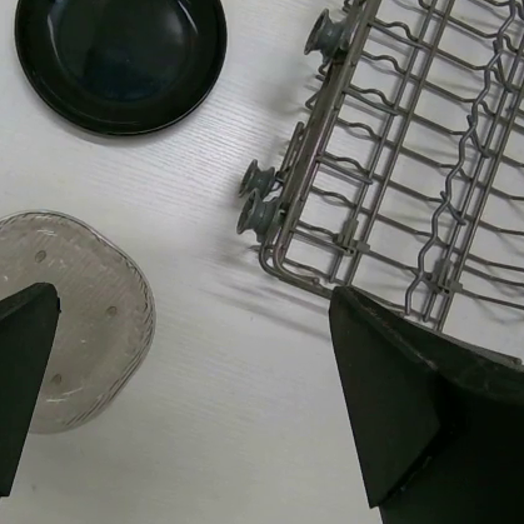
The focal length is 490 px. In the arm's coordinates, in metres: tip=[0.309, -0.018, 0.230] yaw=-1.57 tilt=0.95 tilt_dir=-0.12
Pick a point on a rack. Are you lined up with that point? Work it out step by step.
Rack: pixel (444, 183)
Going straight down, the gripper lands at: (154, 279)
Error right in the image ≈ 0.233 m
Error up in the image ≈ 0.077 m
Image right, in the arm's axes = (cos(yaw), sin(yaw)) = (cos(-1.57), sin(-1.57)) = (0.001, -1.000)
Image up, in the arm's axes = (-sin(yaw), cos(yaw)) = (1.000, 0.001)
Move = error right * image right + error up * image up = 0.233 * (0.001, -1.000) + 0.077 * (1.000, 0.001) = (0.077, -0.233) m
New position = tip + move = (0.309, -0.018) + (0.077, -0.233) = (0.386, -0.251) m
Length of the move = sqrt(0.077^2 + (-0.233)^2) = 0.245 m
Lined up (within 0.02 m)? 0.245 >= 0.02, so no
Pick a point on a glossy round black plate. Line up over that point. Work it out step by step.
Glossy round black plate: pixel (121, 20)
Going straight down, the gripper lands at: (154, 279)
Error right in the image ≈ -0.026 m
Error up in the image ≈ 0.195 m
Image right, in the arm's axes = (cos(yaw), sin(yaw)) = (cos(-1.57), sin(-1.57)) = (0.001, -1.000)
Image up, in the arm's axes = (-sin(yaw), cos(yaw)) = (1.000, 0.001)
Move = error right * image right + error up * image up = -0.026 * (0.001, -1.000) + 0.195 * (1.000, 0.001) = (0.195, 0.026) m
New position = tip + move = (0.309, -0.018) + (0.195, 0.026) = (0.504, 0.008) m
Length of the move = sqrt(0.195^2 + 0.026^2) = 0.197 m
Lined up to begin with (within 0.02 m)? 0.197 >= 0.02, so no
